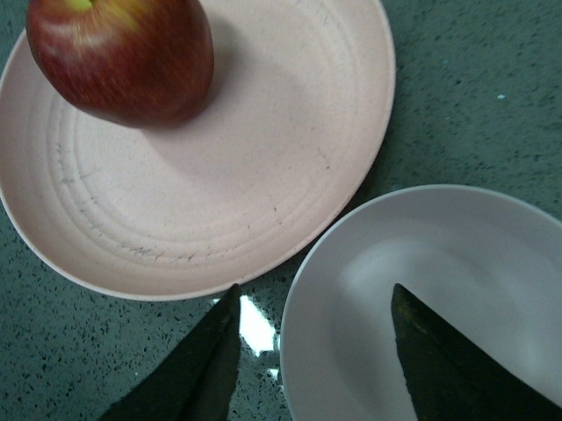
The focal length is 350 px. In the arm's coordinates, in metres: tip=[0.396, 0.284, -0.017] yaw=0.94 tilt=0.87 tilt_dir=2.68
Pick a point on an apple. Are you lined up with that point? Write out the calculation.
Apple: pixel (132, 61)
Going straight down, the gripper lands at: (323, 307)
Gap right in the picture ≈ -0.073 m
Gap up in the picture ≈ 0.094 m
Picture right, in the arm's axes = (cos(yaw), sin(yaw)) = (cos(0.94), sin(0.94)) = (0.590, 0.808)
Picture up, in the arm's axes = (-sin(yaw), cos(yaw)) = (-0.808, 0.590)
Move = gap right · picture right + gap up · picture up = -0.073 · (0.590, 0.808) + 0.094 · (-0.808, 0.590) = (-0.119, -0.004) m
Target = tip + move = (0.396, 0.284) + (-0.119, -0.004) = (0.277, 0.280) m
Distance to move = √((-0.119)² + (-0.004)²) = 0.119 m
Lined up (within 0.02 m)? 0.119 ≥ 0.02, so no
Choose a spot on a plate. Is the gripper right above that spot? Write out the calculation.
Plate: pixel (472, 250)
Going straight down, the gripper lands at: (323, 307)
Gap right in the picture ≈ 0.067 m
Gap up in the picture ≈ 0.024 m
Picture right, in the arm's axes = (cos(yaw), sin(yaw)) = (cos(0.94), sin(0.94)) = (0.590, 0.808)
Picture up, in the arm's axes = (-sin(yaw), cos(yaw)) = (-0.808, 0.590)
Move = gap right · picture right + gap up · picture up = 0.067 · (0.590, 0.808) + 0.024 · (-0.808, 0.590) = (0.020, 0.068) m
Target = tip + move = (0.396, 0.284) + (0.020, 0.068) = (0.416, 0.352) m
Distance to move = √(0.020² + 0.068²) = 0.071 m
Lined up (within 0.02 m)? 0.071 ≥ 0.02, so no
